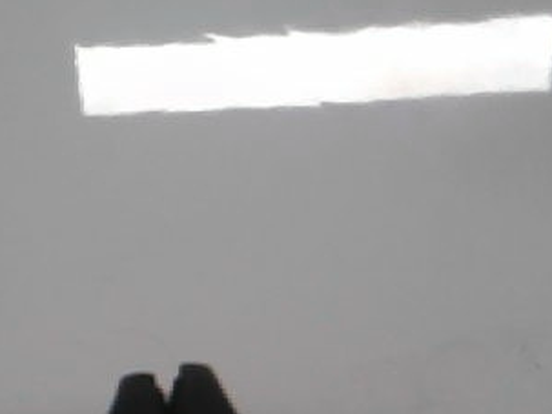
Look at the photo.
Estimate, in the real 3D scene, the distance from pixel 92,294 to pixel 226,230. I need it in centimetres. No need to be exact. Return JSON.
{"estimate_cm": 4}

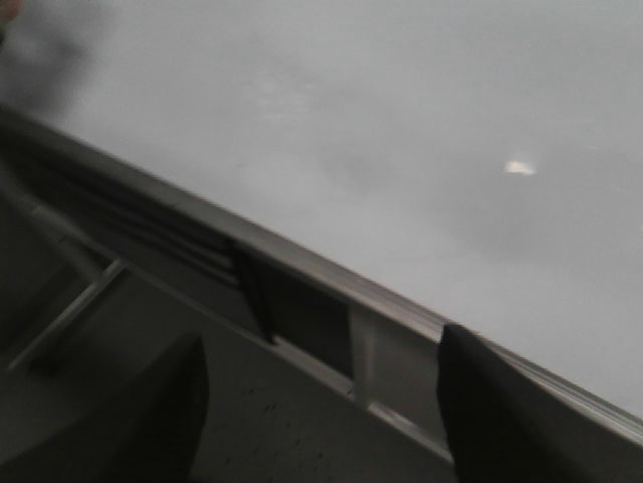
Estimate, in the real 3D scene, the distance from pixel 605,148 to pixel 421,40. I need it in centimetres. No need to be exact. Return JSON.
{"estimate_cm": 12}

